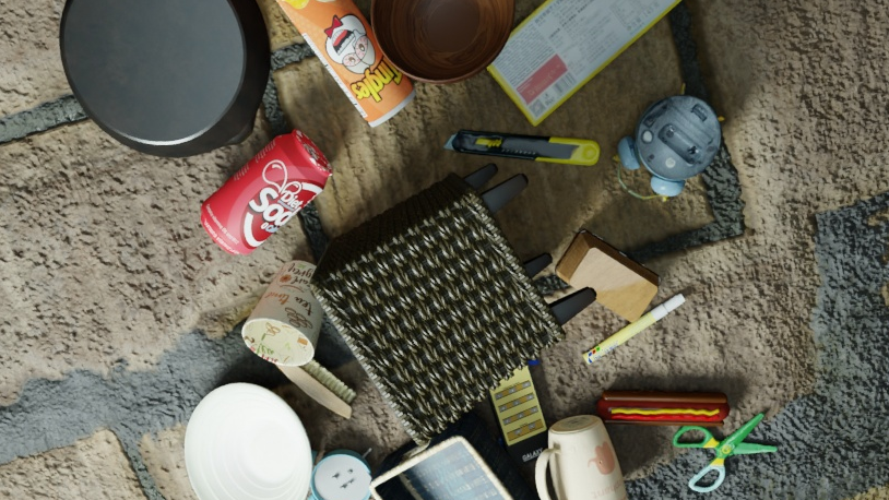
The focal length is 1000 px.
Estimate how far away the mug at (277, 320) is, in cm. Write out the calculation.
Edges: (292, 260), (292, 366)
Actual size across the view ≈ 11.9 cm
Apparent size = 366 - 260 = 106 px
Depth = focal length · actual size / apparent size = 1000 · 11.9 / 106 = 112.3 cm
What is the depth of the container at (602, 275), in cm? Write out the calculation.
Edges: (565, 250), (650, 304)
Actual size across the view ≈ 11.2 cm
Apparent size = √((650 - 565)² + (304 - 250)²) = 101 px
Depth = focal length · actual size / apparent size = 1000 · 11.2 / 101 = 110.9 cm
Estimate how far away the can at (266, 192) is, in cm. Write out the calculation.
Edges: (213, 240), (317, 146)
Actual size across the view ≈ 15.3 cm
Apparent size = √((317 - 213)² + (240 - 146)²) = 140 px
Depth = focal length · actual size / apparent size = 1000 · 15.3 / 140 = 109.3 cm
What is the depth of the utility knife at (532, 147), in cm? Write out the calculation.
Edges: (447, 141), (600, 153)
Actual size across the view ≈ 16.9 cm
Apparent size = √((600 - 447)² + (153 - 141)²) = 153 px
Depth = focal length · actual size / apparent size = 1000 · 16.9 / 153 = 110.5 cm
